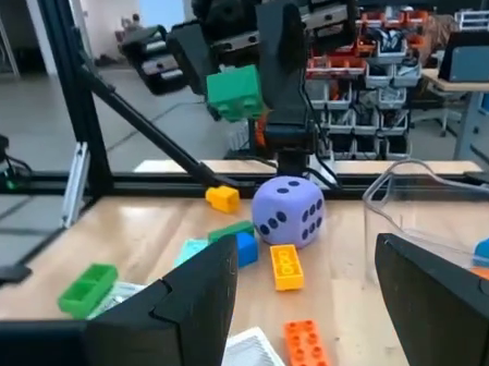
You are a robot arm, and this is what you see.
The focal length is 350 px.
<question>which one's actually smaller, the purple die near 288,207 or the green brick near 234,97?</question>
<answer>The green brick.</answer>
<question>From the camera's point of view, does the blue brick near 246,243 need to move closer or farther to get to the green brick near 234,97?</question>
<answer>Closer.</answer>
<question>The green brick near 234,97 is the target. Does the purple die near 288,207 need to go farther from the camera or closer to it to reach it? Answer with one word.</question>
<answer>Closer.</answer>
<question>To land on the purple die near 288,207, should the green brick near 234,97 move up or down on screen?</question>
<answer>Down.</answer>
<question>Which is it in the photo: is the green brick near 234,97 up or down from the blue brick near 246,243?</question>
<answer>Up.</answer>
